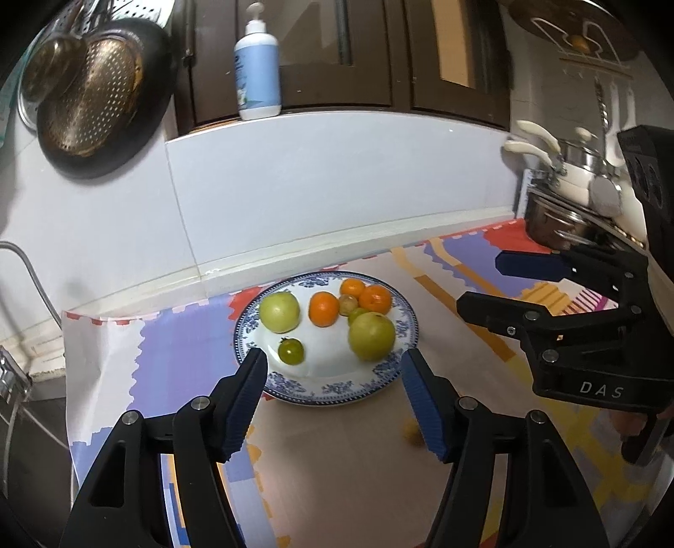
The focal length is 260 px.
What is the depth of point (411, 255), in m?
0.435
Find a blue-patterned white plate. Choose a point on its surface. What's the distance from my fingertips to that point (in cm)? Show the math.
Where the fingertips would meet: at (333, 353), depth ≈ 13.1 cm
Blue-patterned white plate: at (337, 391), depth ≈ 22.7 cm
Ahead = object depth − fingertip depth = 22.7 − 13.1 = 9.6 cm
Right of the fingertips ≈ 0.3 cm
Down from the fingertips ≈ 6.3 cm
Distance = √(ahead² + right² + down²) = √(9.6² + 0.3² + 6.3²) = 11.5 cm
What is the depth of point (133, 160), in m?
0.229
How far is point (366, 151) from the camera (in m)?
0.347
